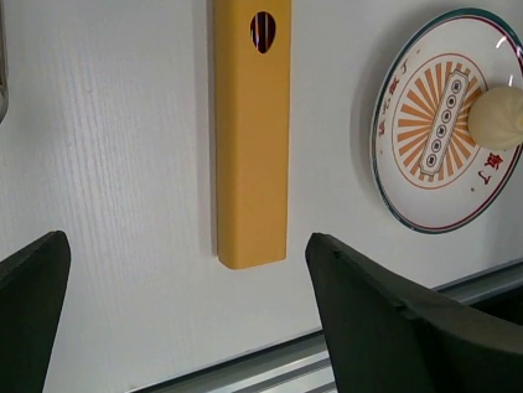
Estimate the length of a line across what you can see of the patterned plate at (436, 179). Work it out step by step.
Real span ≈ 19.8 cm
Edges: (431, 232), (468, 9)
Span in the image = sqrt((468 - 431)^2 + (232 - 9)^2) = 226 px
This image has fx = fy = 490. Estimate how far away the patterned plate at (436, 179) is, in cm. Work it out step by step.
Distance = focal length * real span / span in the image = 490 * 19.8 / 226 = 42.9 cm
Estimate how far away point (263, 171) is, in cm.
34.8
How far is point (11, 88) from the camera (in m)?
0.29
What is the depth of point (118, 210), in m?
0.34
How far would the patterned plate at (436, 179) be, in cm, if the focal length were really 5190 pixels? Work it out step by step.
Distance = focal length * real span / span in the image = 5190 * 19.8 / 226 = 454.7 cm
